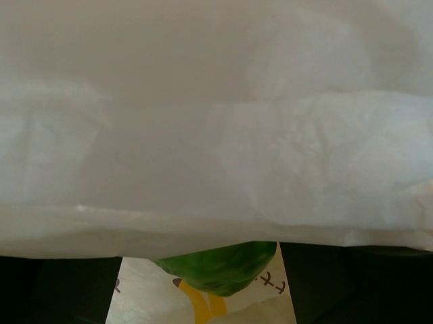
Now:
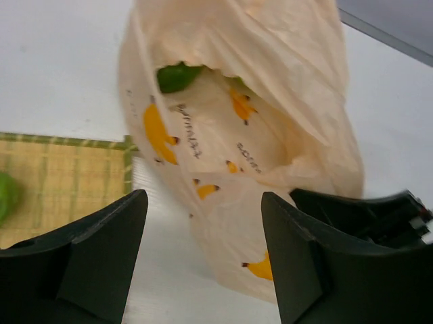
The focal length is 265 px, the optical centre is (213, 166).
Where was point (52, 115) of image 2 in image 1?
out of view
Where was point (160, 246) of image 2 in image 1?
out of view
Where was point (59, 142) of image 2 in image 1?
out of view
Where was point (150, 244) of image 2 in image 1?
out of view
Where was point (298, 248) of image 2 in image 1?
on the gripper
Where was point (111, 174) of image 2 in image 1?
out of view
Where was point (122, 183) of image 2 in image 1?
out of view
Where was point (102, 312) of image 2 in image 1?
on the gripper
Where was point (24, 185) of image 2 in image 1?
out of view
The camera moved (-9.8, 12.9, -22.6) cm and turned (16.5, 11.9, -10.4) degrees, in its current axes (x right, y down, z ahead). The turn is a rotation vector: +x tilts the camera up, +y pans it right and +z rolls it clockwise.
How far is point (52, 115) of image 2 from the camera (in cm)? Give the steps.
Same point in image 1: out of view, so can't triangulate
Depth: about 31.1 cm
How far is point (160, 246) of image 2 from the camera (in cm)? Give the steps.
Same point in image 1: out of view, so can't triangulate
Depth: about 32.2 cm
